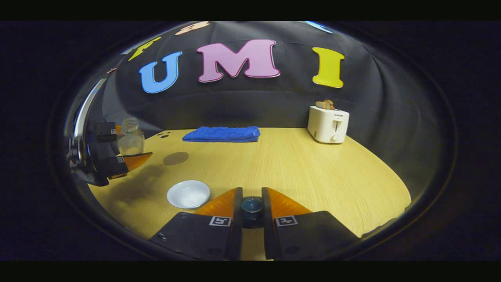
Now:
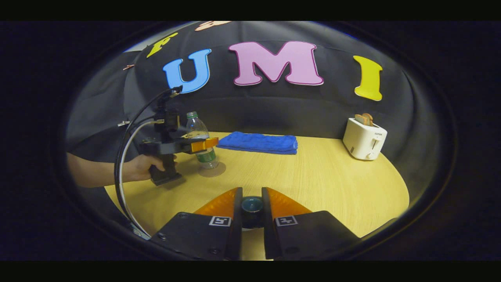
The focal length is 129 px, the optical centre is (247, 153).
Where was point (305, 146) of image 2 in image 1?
[267, 134]
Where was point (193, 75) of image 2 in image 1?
[164, 75]
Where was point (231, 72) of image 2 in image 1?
[196, 71]
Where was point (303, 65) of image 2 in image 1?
[261, 60]
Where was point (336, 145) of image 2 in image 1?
[299, 132]
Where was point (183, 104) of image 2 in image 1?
[154, 103]
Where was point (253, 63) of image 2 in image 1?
[216, 62]
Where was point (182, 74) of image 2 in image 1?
[154, 75]
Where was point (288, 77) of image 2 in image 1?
[246, 72]
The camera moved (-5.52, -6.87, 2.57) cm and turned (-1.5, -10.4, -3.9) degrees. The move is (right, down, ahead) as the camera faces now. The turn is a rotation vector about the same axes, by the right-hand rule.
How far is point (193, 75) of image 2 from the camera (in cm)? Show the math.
Same point in image 1: (164, 75)
Lens distortion: too large to triangulate
Estimated depth ≈ 51.7 cm
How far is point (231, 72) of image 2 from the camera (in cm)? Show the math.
Same point in image 1: (196, 71)
Lens distortion: too large to triangulate
Estimated depth ≈ 47.9 cm
